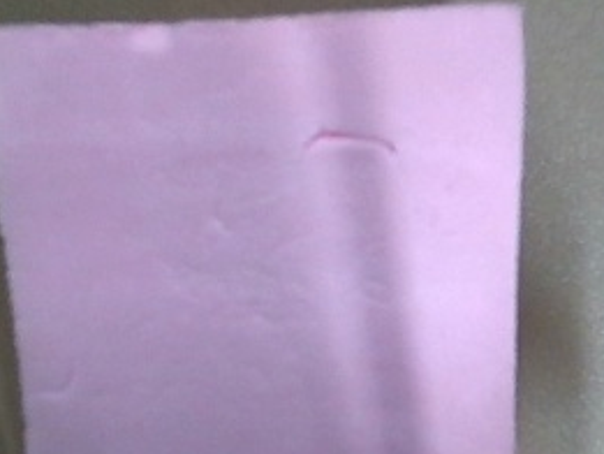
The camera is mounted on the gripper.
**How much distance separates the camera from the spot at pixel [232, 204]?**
101mm

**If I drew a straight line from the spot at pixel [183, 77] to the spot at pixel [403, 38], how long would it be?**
24mm

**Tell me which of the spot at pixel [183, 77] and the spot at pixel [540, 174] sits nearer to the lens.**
the spot at pixel [183, 77]

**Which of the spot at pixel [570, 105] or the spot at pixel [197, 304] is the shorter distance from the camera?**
the spot at pixel [197, 304]

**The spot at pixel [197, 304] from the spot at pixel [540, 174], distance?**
76mm

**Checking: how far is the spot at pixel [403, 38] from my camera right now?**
96mm

